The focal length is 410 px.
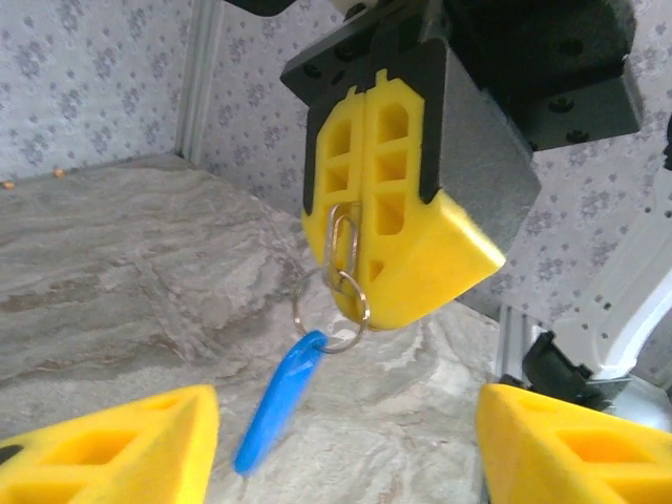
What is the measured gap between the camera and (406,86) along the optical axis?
102 millimetres

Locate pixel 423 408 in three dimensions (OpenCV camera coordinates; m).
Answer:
(0.096, 0.182, 0.478)

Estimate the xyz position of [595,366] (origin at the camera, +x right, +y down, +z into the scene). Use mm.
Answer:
(233, 105, 373)

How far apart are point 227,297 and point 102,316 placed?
14.3cm

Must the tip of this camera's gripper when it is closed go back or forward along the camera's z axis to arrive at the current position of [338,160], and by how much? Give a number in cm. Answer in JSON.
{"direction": "forward", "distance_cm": 2.5}

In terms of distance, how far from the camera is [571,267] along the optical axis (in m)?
0.697

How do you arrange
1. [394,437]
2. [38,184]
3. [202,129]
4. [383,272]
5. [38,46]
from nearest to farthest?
[383,272]
[394,437]
[38,46]
[38,184]
[202,129]

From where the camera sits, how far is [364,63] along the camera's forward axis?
119mm

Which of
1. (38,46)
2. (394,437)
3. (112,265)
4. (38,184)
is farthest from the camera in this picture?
(38,184)

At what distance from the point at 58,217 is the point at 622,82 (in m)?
0.638

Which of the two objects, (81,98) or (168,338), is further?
(81,98)

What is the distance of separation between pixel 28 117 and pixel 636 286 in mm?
776

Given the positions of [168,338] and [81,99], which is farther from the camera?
[81,99]

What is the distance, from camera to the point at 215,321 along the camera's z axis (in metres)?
0.487

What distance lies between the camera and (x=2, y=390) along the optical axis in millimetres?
342

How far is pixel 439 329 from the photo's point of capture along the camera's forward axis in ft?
2.046

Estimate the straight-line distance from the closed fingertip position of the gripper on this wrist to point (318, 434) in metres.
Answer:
0.345

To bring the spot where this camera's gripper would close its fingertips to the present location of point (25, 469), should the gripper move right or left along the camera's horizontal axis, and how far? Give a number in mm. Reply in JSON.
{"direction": "left", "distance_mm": 47}

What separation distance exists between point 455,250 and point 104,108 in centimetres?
77.1

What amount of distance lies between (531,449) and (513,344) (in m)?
0.646

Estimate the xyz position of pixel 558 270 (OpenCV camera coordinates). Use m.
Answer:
(0.375, 0.031, 0.707)

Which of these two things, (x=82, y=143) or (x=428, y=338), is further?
(x=82, y=143)

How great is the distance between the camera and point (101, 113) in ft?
2.275

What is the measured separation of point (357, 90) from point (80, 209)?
604 millimetres

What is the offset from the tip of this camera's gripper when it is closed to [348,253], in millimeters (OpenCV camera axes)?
(1, -35, 17)

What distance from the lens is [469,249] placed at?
0.333ft

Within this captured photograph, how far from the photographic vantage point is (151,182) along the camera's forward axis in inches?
28.24
